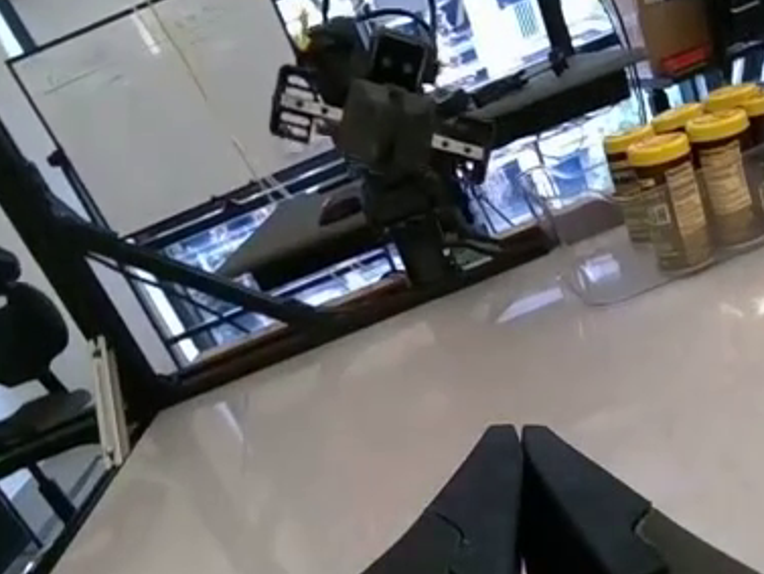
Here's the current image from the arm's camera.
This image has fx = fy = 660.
From what you can see, is the tan-lidded jar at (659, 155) too wide to fit between fingers opened to 9 cm?
Answer:
no
If the lid at (714, 126) had to go to where the tan-lidded jar at (659, 155) is, what would the move be in the camera's left/right, up/down and forward/back directions? (Unit: centimeters) Count right and down and forward as positive.
Answer:
(-4.5, 2.4, -0.4)
